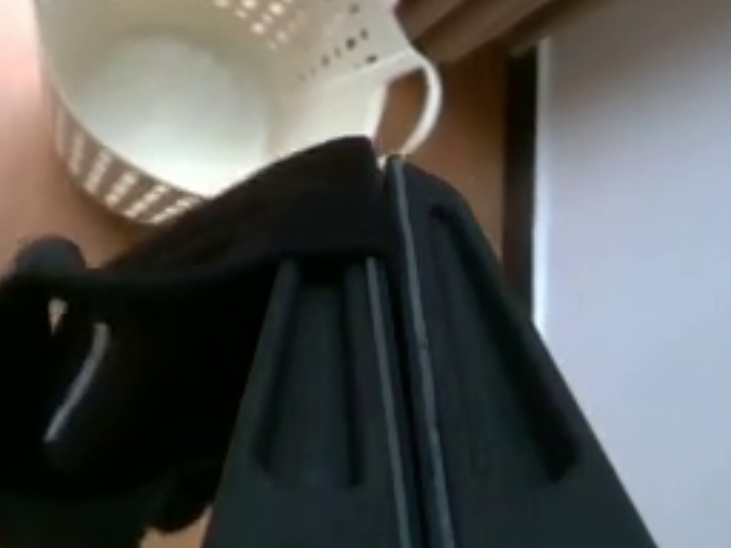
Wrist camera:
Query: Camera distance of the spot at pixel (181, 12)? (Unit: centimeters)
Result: 129.3 centimeters
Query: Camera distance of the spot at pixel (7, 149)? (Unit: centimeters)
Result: 121.9 centimeters
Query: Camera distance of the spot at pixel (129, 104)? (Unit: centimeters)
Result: 128.6 centimeters
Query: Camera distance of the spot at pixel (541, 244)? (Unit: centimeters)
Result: 144.7 centimeters
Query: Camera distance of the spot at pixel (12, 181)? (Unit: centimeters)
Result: 121.8 centimeters
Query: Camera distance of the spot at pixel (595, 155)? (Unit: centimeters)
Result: 135.6 centimeters
